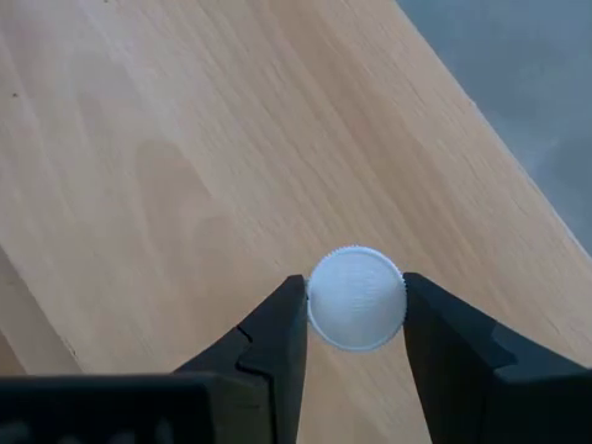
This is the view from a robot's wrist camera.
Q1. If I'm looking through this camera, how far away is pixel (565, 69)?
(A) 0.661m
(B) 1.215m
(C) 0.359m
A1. B

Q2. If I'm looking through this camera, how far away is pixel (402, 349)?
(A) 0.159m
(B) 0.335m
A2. A

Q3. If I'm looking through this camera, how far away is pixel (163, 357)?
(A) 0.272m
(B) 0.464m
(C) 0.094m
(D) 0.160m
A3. D

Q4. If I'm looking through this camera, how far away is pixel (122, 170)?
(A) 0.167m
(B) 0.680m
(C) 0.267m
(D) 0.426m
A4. A

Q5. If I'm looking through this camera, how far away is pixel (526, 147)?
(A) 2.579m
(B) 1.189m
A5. B

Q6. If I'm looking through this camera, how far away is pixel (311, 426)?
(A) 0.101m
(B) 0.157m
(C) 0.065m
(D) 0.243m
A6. B

